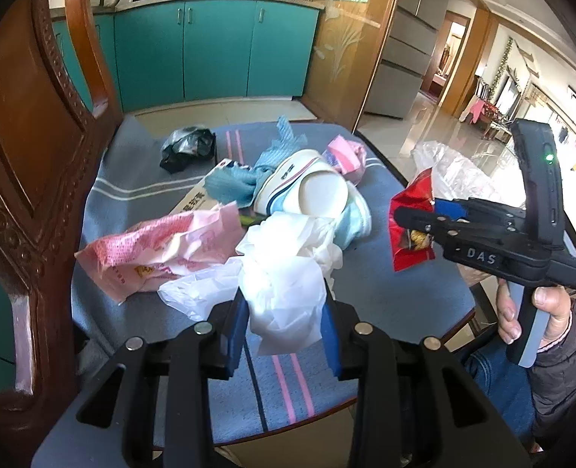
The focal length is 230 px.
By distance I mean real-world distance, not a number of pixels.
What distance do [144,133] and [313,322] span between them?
1.116 feet

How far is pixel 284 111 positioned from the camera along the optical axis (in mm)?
1373

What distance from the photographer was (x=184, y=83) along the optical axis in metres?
1.10

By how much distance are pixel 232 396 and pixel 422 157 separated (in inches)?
14.79

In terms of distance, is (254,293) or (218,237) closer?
(254,293)

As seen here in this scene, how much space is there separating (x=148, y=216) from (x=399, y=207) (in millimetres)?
252

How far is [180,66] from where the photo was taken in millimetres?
1001

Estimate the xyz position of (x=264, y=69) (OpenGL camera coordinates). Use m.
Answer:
(-0.150, 1.073, -1.234)

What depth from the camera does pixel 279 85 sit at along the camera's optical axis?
4.499 ft

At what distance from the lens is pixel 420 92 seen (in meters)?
3.23

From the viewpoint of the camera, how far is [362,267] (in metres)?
0.22

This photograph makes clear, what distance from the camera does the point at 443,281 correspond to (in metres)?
0.22

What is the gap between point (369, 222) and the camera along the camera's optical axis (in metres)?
0.21

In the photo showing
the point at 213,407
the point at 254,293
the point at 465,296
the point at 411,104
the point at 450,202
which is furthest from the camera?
the point at 411,104

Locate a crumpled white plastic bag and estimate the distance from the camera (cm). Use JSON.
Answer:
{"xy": [284, 279], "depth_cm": 10.0}

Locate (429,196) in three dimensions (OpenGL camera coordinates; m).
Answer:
(0.124, 0.032, -0.174)

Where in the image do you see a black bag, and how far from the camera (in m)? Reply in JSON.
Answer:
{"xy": [186, 147], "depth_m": 0.249}

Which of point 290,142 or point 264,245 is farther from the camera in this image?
point 290,142

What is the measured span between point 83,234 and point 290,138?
0.890 feet
